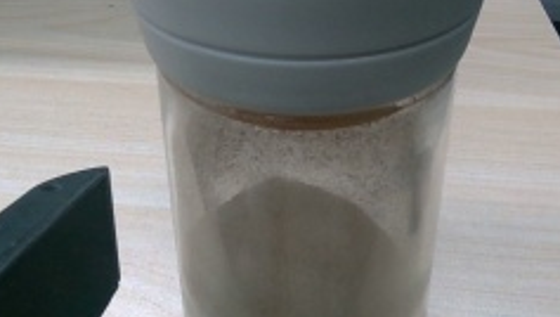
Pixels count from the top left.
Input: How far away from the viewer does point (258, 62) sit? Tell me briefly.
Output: Close to 2.4 inches.
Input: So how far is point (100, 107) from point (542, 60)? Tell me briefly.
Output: About 7.1 inches, straight-line.
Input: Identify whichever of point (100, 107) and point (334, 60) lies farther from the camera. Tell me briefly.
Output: Point (100, 107) is the more distant one.
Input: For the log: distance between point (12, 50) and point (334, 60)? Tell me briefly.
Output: 8.1 inches
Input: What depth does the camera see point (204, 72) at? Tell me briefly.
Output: 2.6 inches, roughly.
